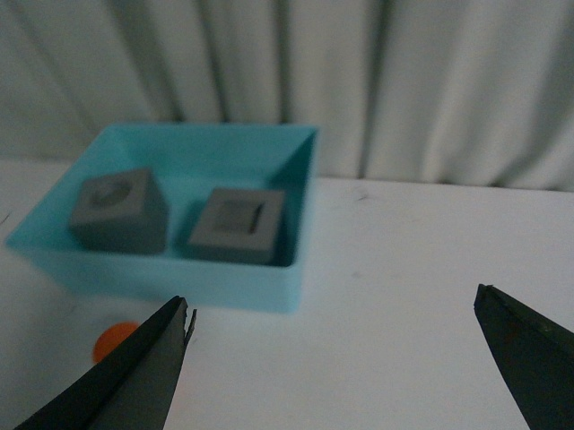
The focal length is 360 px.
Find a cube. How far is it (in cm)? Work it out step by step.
Position in the image: (120, 210)
Edge pixels: (75, 205), (168, 213)
Apparent size = √((168 − 75)² + (213 − 205)²) = 93 px
Physical size ≈ 11.4 cm
Depth = focal length × physical size / apparent size = 360 × 11.4 / 93 = 44.1 cm
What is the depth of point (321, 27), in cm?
37.9
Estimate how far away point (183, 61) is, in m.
0.44
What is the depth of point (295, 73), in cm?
41.5
